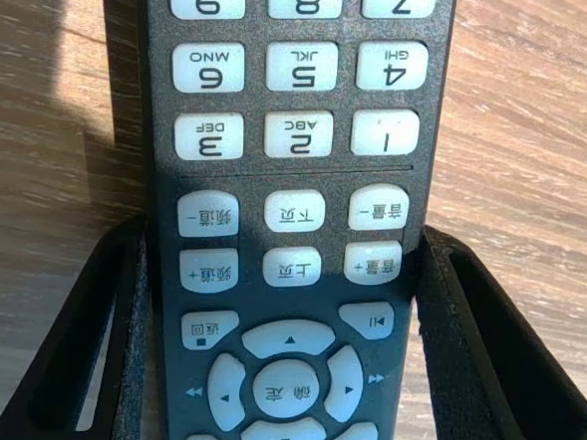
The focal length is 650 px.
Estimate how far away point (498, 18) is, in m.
0.139
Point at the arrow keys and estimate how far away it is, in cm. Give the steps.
Pixel: (285, 436)
Edges: (241, 438), (324, 433)
Size in pixels = √((324 − 241)² + (438 − 433)²) = 83 px
True size ≈ 1.8 cm
Depth = focal length × true size / size in pixels = 650 × 1.8 / 83 = 14.1 cm
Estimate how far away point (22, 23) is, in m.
0.111
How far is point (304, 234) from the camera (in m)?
0.123
